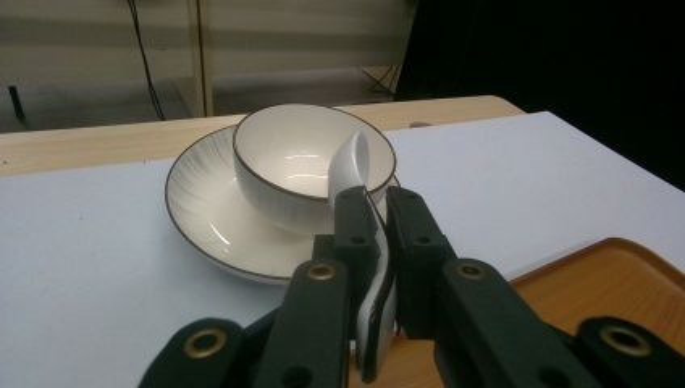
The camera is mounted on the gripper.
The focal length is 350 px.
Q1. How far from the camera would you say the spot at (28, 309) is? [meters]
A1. Close to 0.194 meters.

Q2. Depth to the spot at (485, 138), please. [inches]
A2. Somewhere near 18.1 inches.

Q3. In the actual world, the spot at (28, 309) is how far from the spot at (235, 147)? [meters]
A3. It's about 0.145 meters.

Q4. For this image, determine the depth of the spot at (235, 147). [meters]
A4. Its depth is about 0.219 meters.

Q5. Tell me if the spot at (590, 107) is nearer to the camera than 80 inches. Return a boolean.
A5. true

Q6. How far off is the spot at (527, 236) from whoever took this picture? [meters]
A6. The camera is 0.325 meters from the spot at (527, 236).

